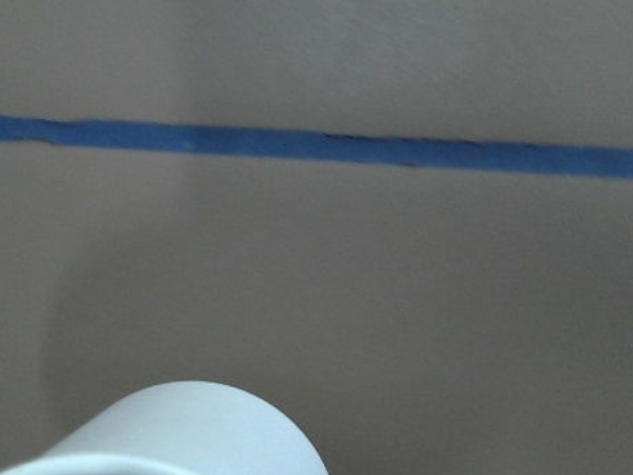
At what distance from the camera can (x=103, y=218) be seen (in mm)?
224

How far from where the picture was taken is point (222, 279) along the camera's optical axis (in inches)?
8.77

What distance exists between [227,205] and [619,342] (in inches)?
5.52

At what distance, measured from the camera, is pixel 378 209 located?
22.2cm

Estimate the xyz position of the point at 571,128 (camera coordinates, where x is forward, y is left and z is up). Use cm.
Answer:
(22.2, -8.5, 3.7)

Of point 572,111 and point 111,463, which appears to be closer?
point 111,463

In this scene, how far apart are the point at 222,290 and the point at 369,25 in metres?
0.104

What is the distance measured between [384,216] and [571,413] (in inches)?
3.59

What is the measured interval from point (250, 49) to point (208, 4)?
22 mm

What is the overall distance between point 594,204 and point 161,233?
5.83 inches

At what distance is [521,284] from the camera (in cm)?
22.0

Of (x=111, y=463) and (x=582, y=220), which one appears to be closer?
(x=111, y=463)

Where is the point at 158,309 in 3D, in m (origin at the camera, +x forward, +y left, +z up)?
(0.223, 0.056, -0.025)

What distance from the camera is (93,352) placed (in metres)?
0.223

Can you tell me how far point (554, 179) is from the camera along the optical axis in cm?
22.1

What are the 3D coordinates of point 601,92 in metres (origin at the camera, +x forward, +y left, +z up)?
(0.222, -0.095, 0.048)

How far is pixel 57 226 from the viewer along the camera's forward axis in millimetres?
224

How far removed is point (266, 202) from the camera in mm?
223

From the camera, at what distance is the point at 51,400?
22.3cm

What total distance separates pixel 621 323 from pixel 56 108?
20.9 centimetres
